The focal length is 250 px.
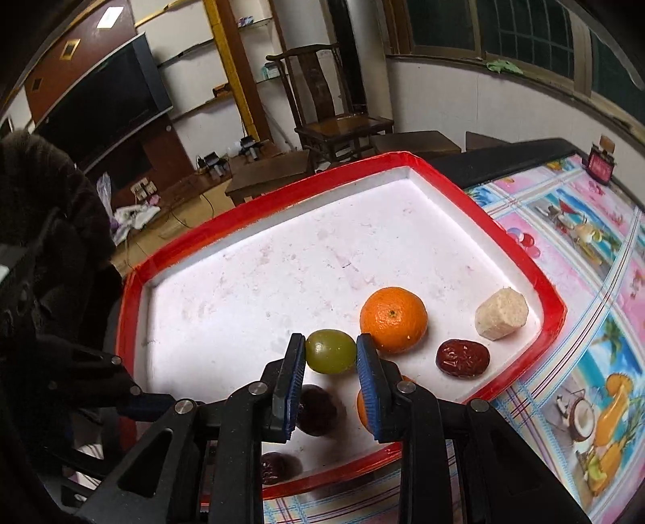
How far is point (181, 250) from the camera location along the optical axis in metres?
0.20

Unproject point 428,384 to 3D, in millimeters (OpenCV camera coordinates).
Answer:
(56, 61, 123)

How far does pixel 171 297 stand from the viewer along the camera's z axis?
19.5cm

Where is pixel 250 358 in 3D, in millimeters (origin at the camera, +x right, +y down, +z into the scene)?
(-51, 53, 150)

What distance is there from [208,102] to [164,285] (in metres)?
1.79

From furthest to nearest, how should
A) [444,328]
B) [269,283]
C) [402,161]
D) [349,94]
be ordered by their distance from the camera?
[349,94], [402,161], [269,283], [444,328]

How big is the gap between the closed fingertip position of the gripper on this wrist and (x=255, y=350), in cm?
5.5

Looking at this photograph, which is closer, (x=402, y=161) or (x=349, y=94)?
(x=402, y=161)

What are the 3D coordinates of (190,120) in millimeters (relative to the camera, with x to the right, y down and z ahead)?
(-1007, -1140, 1330)

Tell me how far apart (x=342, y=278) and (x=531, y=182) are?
28.8 centimetres

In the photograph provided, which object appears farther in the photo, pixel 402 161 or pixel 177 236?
pixel 177 236

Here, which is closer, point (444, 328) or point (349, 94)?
point (444, 328)

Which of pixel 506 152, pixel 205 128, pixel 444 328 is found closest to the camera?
pixel 444 328

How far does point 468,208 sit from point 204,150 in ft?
6.43

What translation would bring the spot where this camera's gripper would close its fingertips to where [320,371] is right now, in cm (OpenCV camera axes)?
(-0.5, 1.0, -1.3)

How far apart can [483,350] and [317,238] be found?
0.15m

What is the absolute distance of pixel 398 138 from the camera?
3.252 feet

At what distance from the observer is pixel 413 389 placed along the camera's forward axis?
0.08 m

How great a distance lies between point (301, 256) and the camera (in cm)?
19.4

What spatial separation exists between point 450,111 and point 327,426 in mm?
1713

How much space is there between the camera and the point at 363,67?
3.969ft

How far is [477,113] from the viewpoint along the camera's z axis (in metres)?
1.00

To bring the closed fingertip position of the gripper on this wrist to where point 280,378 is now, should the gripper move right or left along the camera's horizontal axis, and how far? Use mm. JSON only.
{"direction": "left", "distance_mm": 19}

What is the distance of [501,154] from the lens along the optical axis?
0.896 ft

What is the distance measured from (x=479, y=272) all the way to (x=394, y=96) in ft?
6.53

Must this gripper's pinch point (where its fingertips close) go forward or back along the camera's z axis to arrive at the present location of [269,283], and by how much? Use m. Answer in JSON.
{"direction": "forward", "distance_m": 0.054}

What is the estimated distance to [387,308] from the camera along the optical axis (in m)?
0.12
